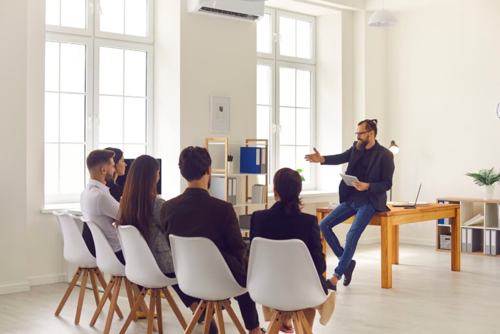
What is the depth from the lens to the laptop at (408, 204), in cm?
589.1
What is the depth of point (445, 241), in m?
7.414
